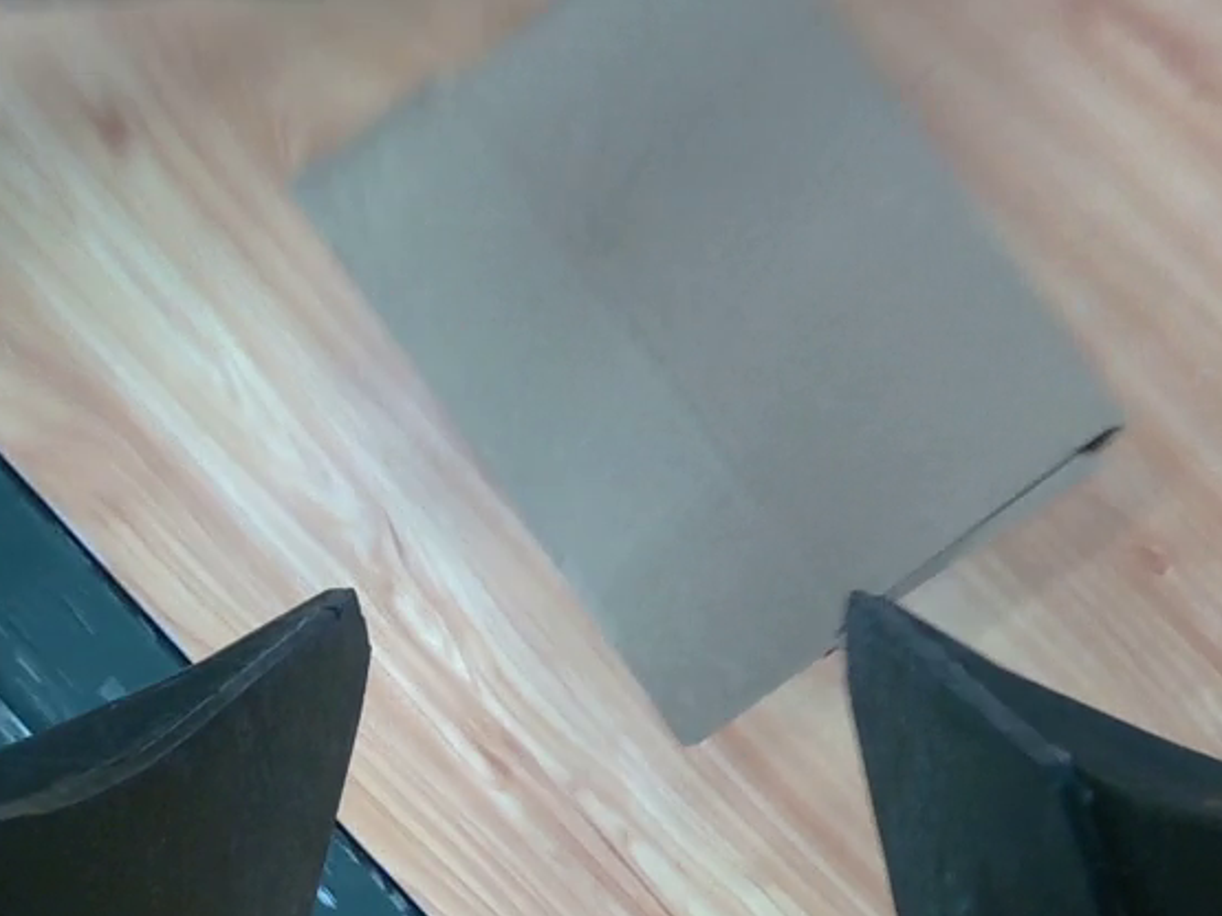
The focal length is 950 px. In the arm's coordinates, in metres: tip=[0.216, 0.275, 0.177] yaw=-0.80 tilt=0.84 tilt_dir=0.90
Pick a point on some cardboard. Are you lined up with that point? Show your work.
Cardboard: at (758, 375)
Where the gripper would land if lowered vertically: (640, 558)
Offset right in the image ≈ 0.029 m
Offset up in the image ≈ 0.044 m
Image right, in the arm's axes = (cos(yaw), sin(yaw)) = (cos(-0.80), sin(-0.80)) = (0.697, -0.717)
Image up, in the arm's axes = (-sin(yaw), cos(yaw)) = (0.717, 0.697)
Move = offset right × image right + offset up × image up = 0.029 × (0.697, -0.717) + 0.044 × (0.717, 0.697) = (0.052, 0.010) m
Goal = tip + move = (0.216, 0.275) + (0.052, 0.010) = (0.268, 0.285) m
Length of the move = √(0.052² + 0.010²) = 0.053 m
Lined up (within 0.02 m)? 0.053 ≥ 0.02, so no
